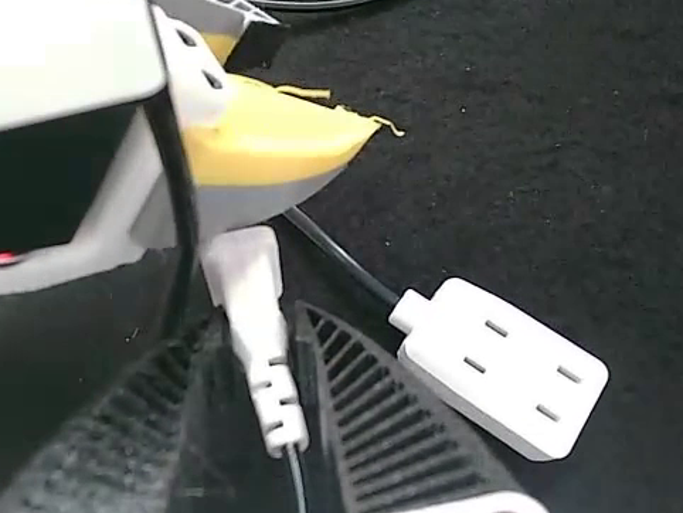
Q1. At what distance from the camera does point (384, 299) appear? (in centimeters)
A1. ~19.5 cm

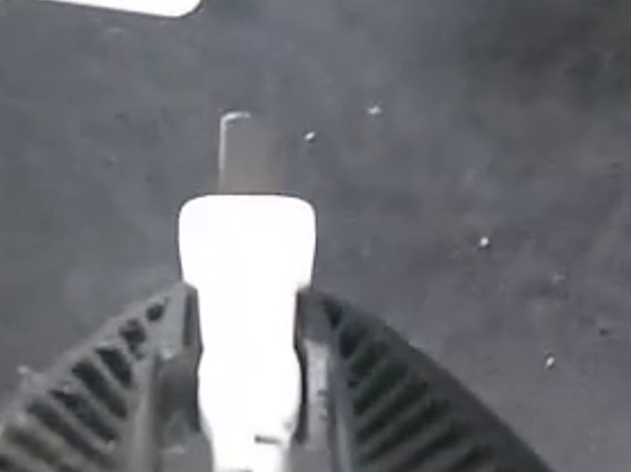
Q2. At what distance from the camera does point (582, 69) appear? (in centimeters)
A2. ~15.5 cm

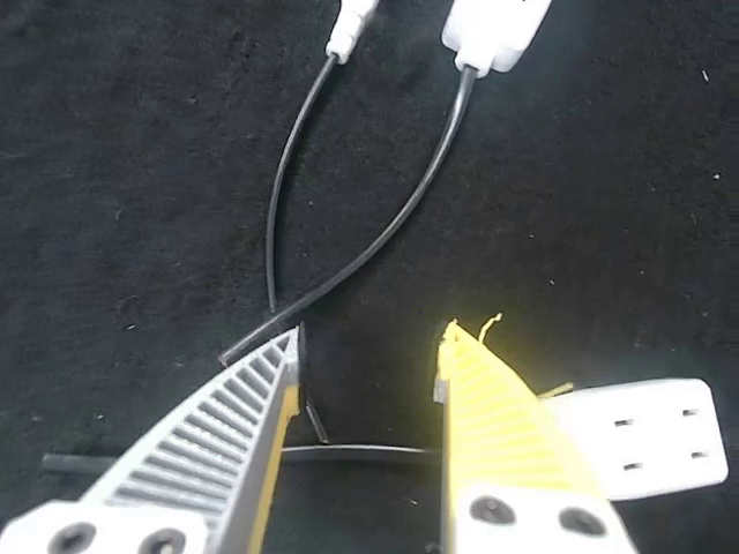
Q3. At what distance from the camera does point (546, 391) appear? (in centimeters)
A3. ~17.0 cm

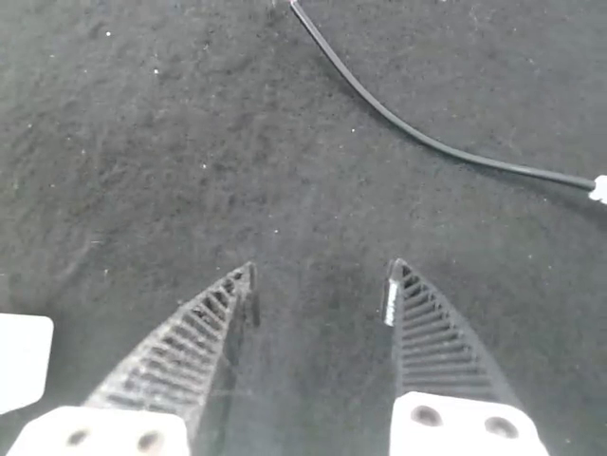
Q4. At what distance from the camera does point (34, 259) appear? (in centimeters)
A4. ~16.1 cm

